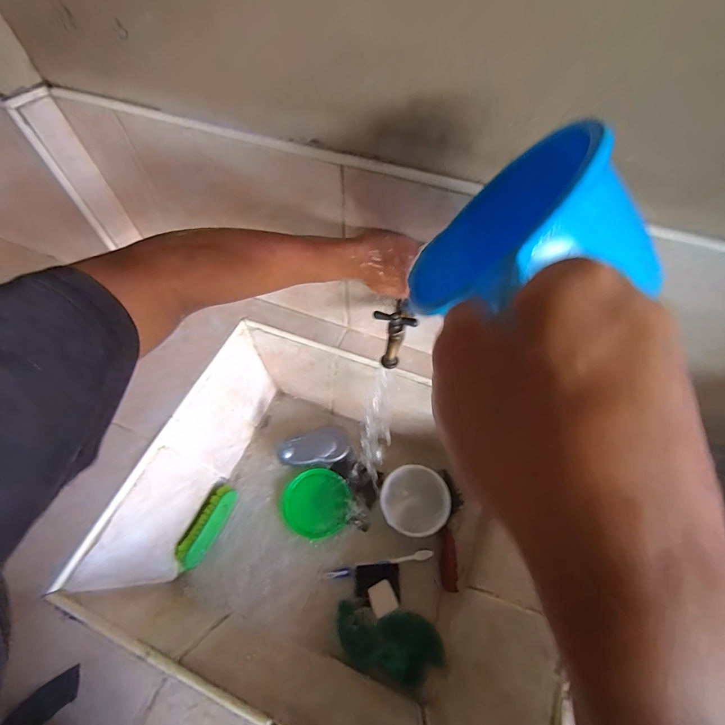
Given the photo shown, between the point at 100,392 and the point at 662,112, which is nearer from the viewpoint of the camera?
the point at 100,392

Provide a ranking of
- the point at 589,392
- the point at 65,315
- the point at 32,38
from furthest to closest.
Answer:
the point at 32,38, the point at 65,315, the point at 589,392

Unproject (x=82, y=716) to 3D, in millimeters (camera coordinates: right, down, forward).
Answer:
(-288, 364, 363)

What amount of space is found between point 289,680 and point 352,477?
0.289 m

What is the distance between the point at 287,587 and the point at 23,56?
80.3cm

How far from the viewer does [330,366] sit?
64.4 cm

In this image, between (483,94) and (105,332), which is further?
(483,94)

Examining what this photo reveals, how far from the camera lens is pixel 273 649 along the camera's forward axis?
48.9cm

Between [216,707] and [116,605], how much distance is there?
0.197 meters

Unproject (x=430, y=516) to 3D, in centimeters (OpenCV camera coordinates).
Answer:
(11.3, 25.7, 58.7)

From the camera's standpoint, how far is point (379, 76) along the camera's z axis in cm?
30.4

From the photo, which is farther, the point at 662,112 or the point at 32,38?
the point at 32,38

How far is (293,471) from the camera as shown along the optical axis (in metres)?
0.665

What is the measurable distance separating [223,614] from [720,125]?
788 millimetres

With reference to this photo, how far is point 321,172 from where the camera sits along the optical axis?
39.5 cm

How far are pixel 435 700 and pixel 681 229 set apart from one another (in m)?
0.668

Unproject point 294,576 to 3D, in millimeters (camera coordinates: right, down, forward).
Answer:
(-112, 353, 582)

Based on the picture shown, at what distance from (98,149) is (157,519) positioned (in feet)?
1.840

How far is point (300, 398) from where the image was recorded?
73.8 centimetres

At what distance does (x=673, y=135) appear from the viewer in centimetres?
28.0

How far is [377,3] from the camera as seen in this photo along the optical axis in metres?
0.265

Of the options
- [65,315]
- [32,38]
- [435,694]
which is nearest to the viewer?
[65,315]

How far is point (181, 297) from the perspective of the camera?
0.258m
